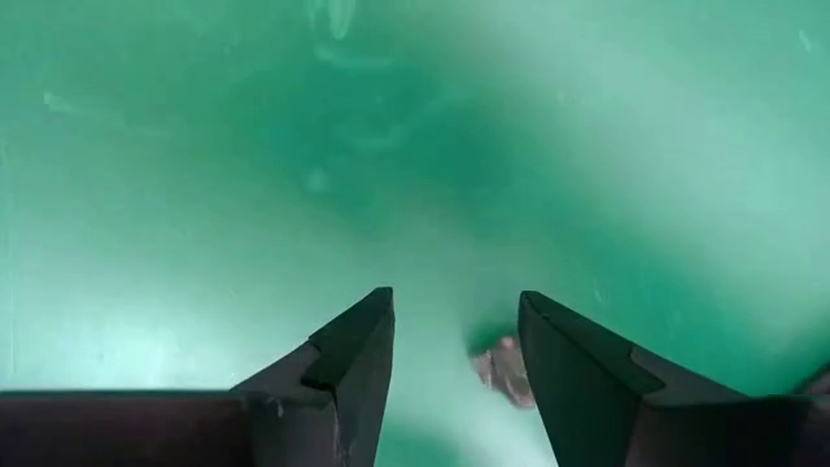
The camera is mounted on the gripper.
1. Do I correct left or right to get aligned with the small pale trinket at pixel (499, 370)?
Right!
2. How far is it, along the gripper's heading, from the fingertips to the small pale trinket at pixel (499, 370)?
26 millimeters forward.
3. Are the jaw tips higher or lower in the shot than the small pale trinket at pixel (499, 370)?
Higher.
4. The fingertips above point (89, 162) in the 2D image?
No.
